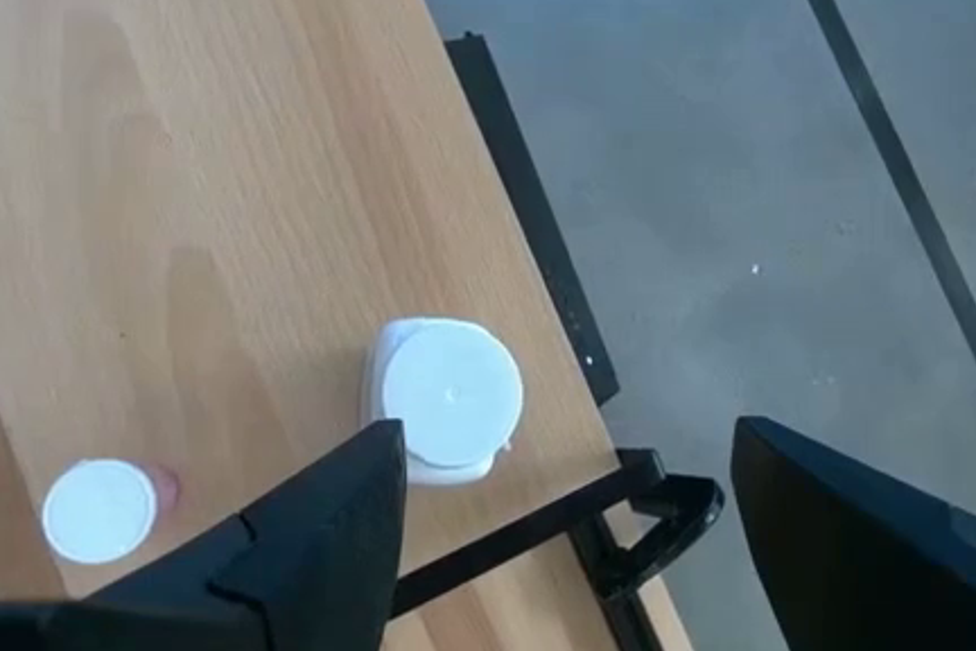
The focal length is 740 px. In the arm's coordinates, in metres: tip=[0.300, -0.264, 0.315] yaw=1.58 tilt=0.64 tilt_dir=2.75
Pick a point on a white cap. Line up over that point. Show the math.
White cap: at (98, 514)
Where the gripper would land: (455, 465)
Offset right in the image ≈ -0.090 m
Offset up in the image ≈ -0.014 m
Image right, in the arm's axes = (cos(yaw), sin(yaw)) = (cos(1.58), sin(1.58)) = (-0.009, 1.000)
Image up, in the arm's axes = (-sin(yaw), cos(yaw)) = (-1.000, -0.009)
Move = offset right × image right + offset up × image up = -0.090 × (-0.009, 1.000) + (-0.014) × (-1.000, -0.009) = (0.015, -0.090) m
Goal = tip + move = (0.300, -0.264) + (0.015, -0.090) = (0.315, -0.354) m
Length of the move = √(0.015² + (-0.090)²) = 0.091 m
Already lined up (within 0.02 m)? 0.091 ≥ 0.02, so no
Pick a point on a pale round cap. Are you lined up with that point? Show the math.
Pale round cap: at (448, 376)
Where the gripper would land: (455, 465)
Offset right in the image ≈ -0.003 m
Offset up in the image ≈ 0.023 m
Image right, in the arm's axes = (cos(yaw), sin(yaw)) = (cos(1.58), sin(1.58)) = (-0.009, 1.000)
Image up, in the arm's axes = (-sin(yaw), cos(yaw)) = (-1.000, -0.009)
Move = offset right × image right + offset up × image up = -0.003 × (-0.009, 1.000) + 0.023 × (-1.000, -0.009) = (-0.023, -0.003) m
Goal = tip + move = (0.300, -0.264) + (-0.023, -0.003) = (0.277, -0.267) m
Length of the move = √((-0.023)² + (-0.003)²) = 0.023 m
Lined up (within 0.02 m)? 0.023 ≥ 0.02, so no
